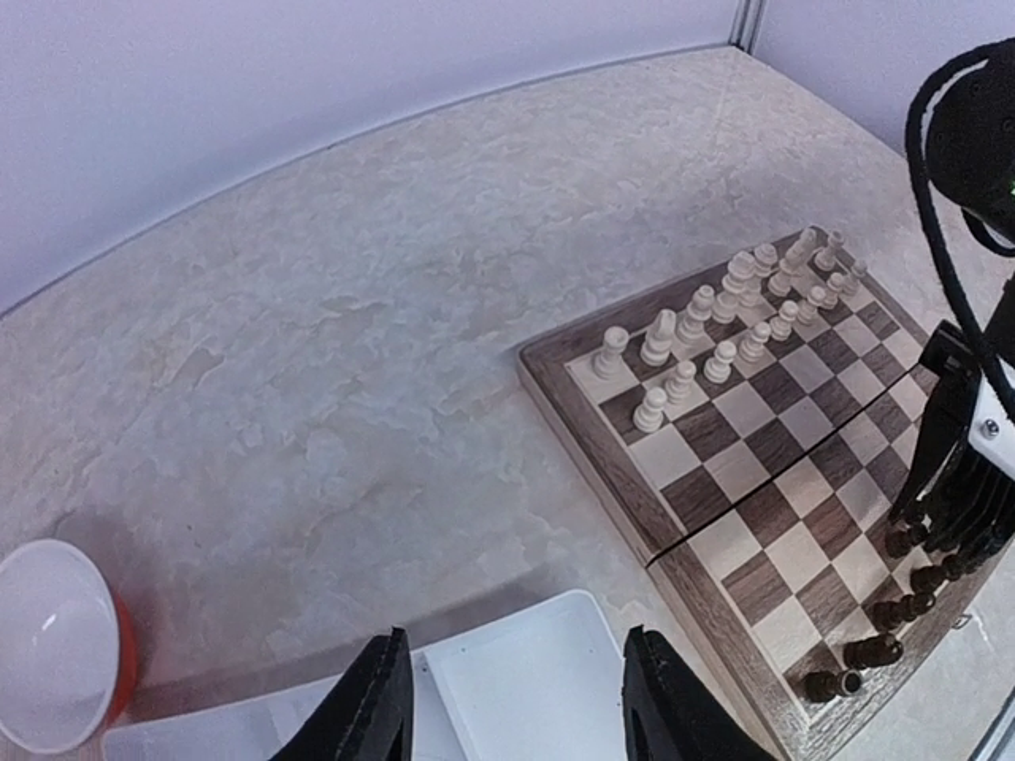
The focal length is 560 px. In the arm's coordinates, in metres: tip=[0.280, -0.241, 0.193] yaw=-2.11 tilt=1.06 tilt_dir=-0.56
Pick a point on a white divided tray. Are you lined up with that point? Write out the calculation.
White divided tray: at (519, 688)
Where the gripper would land if lowered straight down: (505, 697)
Error right in the picture ≈ 0.007 m
Error up in the picture ≈ 0.004 m
Picture right, in the arm's axes = (cos(yaw), sin(yaw)) = (cos(-2.11), sin(-2.11)) = (-0.513, -0.858)
Picture up, in the arm's axes = (-sin(yaw), cos(yaw)) = (0.858, -0.513)
Move = error right × picture right + error up × picture up = 0.007 × (-0.513, -0.858) + 0.004 × (0.858, -0.513) = (0.000, -0.008) m
Goal = tip + move = (0.280, -0.241) + (0.000, -0.008) = (0.280, -0.249) m
Length of the move = √(0.000² + (-0.008)²) = 0.008 m
Lined up (within 0.02 m)? 0.008 < 0.02, so yes
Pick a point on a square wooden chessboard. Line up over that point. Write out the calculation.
Square wooden chessboard: at (752, 503)
Where the gripper would land if lowered straight down: (505, 697)
Error right in the picture ≈ 0.134 m
Error up in the picture ≈ 0.090 m
Picture right, in the arm's axes = (cos(yaw), sin(yaw)) = (cos(-2.11), sin(-2.11)) = (-0.513, -0.858)
Picture up, in the arm's axes = (-sin(yaw), cos(yaw)) = (0.858, -0.513)
Move = error right × picture right + error up × picture up = 0.134 × (-0.513, -0.858) + 0.090 × (0.858, -0.513) = (0.008, -0.161) m
Goal = tip + move = (0.280, -0.241) + (0.008, -0.161) = (0.288, -0.402) m
Length of the move = √(0.008² + (-0.161)²) = 0.161 m
Lined up already (within 0.02 m)? 0.161 ≥ 0.02, so no
